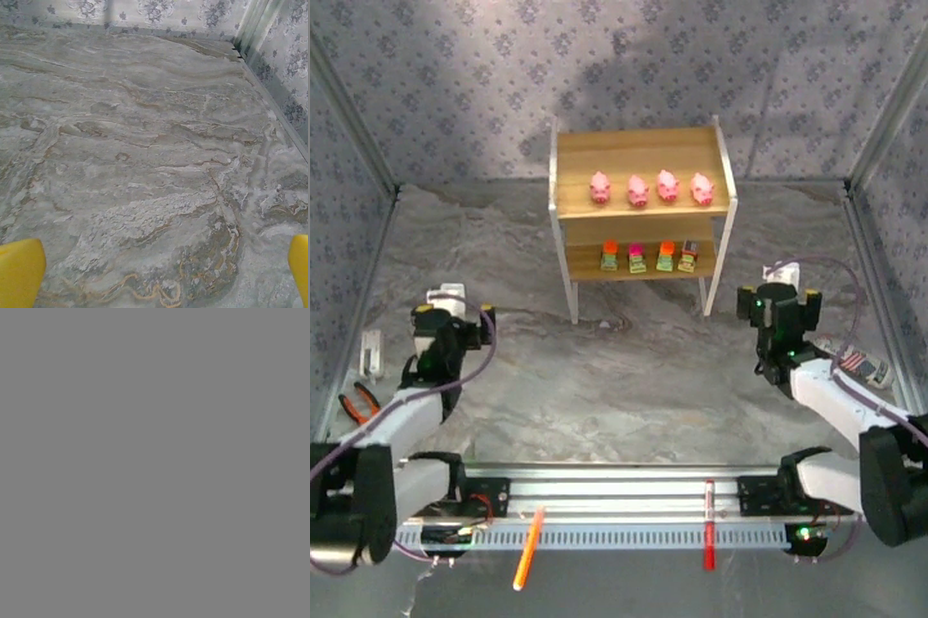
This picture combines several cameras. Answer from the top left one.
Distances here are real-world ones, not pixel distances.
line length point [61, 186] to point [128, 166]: 2.7 inches
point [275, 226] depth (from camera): 9.8 inches
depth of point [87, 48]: 15.2 inches
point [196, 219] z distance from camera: 9.4 inches
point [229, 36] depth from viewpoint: 20.1 inches
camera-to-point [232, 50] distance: 18.1 inches
